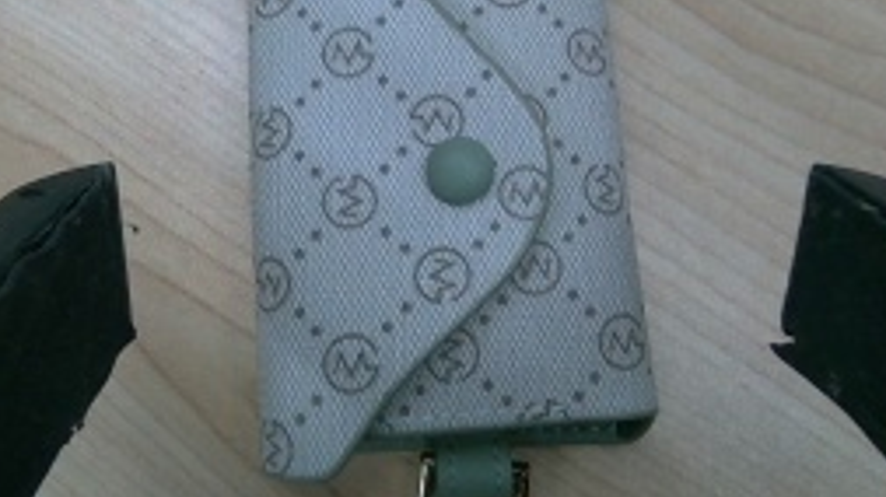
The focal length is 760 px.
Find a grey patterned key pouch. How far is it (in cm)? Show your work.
Location: (450, 313)
Opposite edges: (252, 186), (623, 170)
Size in pixels = √((623 − 252)² + (186 − 170)²) = 371 px
Real size ≈ 6.0 cm
Distance from the camera = focal length × real size ÷ size in pixels = 760 × 6.0 ÷ 371 = 12.3 cm
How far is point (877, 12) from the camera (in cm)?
15.3
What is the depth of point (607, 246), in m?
0.121
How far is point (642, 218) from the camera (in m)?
0.142
